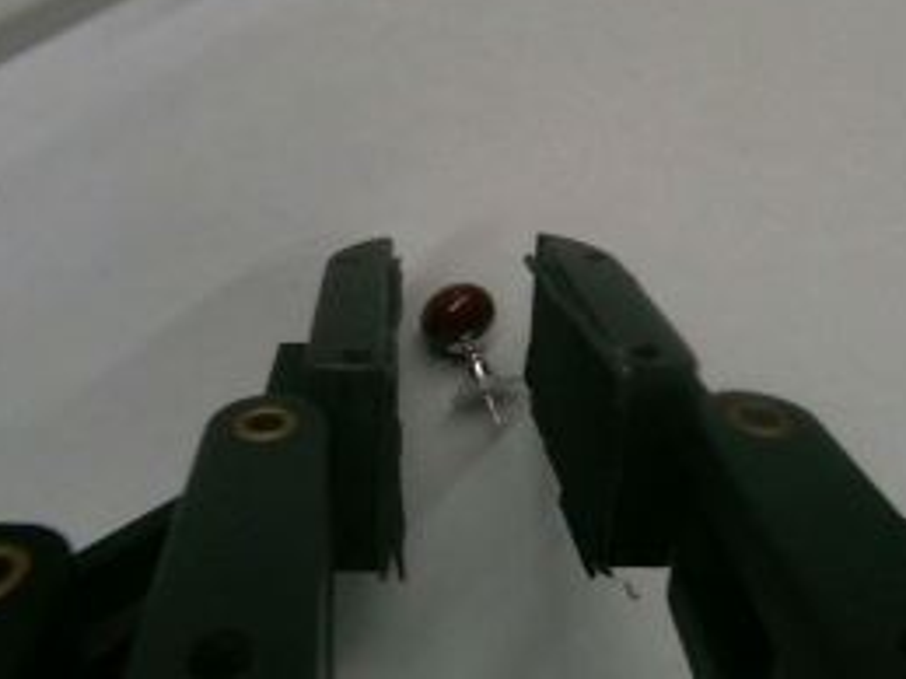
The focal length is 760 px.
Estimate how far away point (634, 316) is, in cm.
8.0
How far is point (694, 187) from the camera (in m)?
0.137
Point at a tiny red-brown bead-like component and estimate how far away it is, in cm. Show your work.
Pixel: (459, 309)
Edges: (421, 327), (493, 298)
Span in the image = sqrt((493 - 421)**2 + (327 - 298)**2) = 78 px
True span ~ 1.2 cm
Distance = focal length * true span / span in the image = 760 * 1.2 / 78 = 11.7 cm
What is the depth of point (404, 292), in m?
0.121
